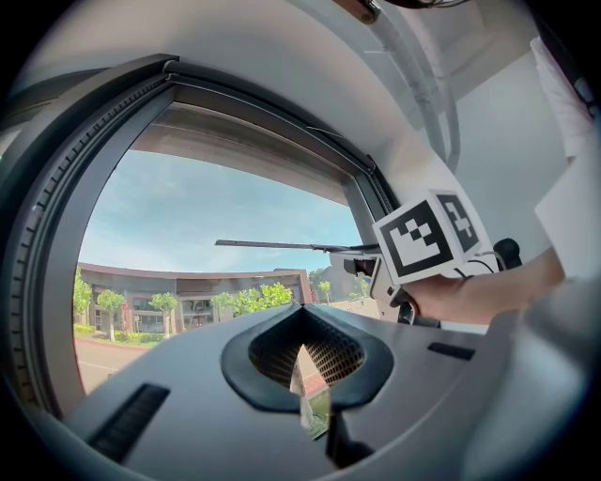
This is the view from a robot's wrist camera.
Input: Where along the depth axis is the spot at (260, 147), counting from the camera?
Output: 43.2 centimetres
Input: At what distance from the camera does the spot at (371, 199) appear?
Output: 57.9 centimetres
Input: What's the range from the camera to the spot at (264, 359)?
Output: 6.4 centimetres
